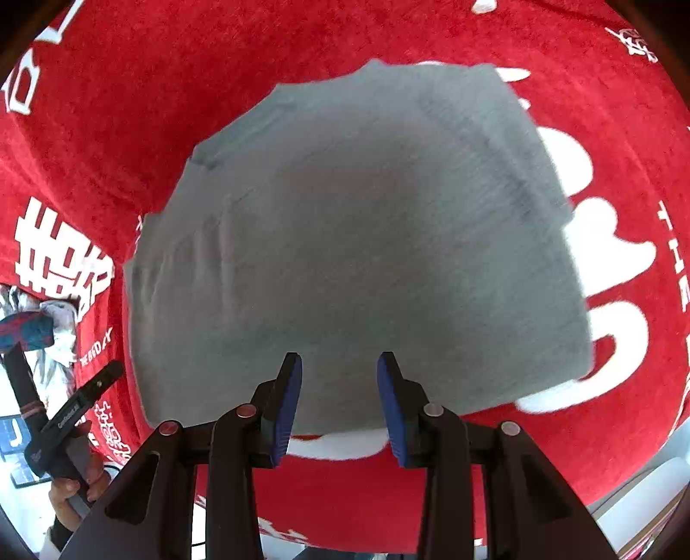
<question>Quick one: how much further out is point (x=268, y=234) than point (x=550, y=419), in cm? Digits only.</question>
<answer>8.0</answer>
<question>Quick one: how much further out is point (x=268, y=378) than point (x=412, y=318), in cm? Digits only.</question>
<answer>3.4</answer>
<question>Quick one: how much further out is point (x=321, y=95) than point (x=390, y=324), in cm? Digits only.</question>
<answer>4.0</answer>
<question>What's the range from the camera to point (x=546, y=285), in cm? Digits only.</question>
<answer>11.7</answer>
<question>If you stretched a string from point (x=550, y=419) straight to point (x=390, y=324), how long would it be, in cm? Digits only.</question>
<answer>12.5</answer>
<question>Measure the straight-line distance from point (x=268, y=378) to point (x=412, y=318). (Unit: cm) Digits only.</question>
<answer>11.0</answer>
